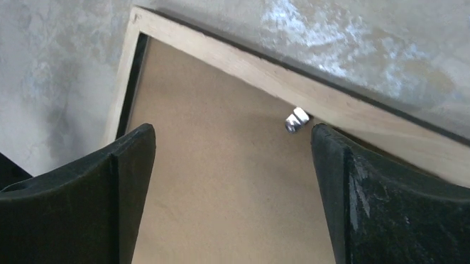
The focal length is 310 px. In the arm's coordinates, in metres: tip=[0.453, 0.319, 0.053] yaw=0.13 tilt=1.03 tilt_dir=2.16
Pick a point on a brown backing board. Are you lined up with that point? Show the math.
Brown backing board: pixel (233, 212)
Spot straight below the gripper: (266, 125)
Gap right in the picture ~ -0.025 m
Gap up in the picture ~ -0.056 m
Picture right, in the arm's axes = (cos(yaw), sin(yaw)) = (cos(0.13), sin(0.13)) = (0.992, 0.130)
Picture up, in the arm's axes = (-sin(yaw), cos(yaw)) = (-0.130, 0.992)
Move = gap right * picture right + gap up * picture up = -0.025 * (0.992, 0.130) + (-0.056) * (-0.130, 0.992) = (-0.018, -0.059) m
Goal = tip + move = (0.453, 0.319) + (-0.018, -0.059) = (0.435, 0.260) m
Length of the move = sqrt((-0.018)**2 + (-0.059)**2) = 0.062 m
Lined up (within 0.02 m)? 0.062 >= 0.02, so no
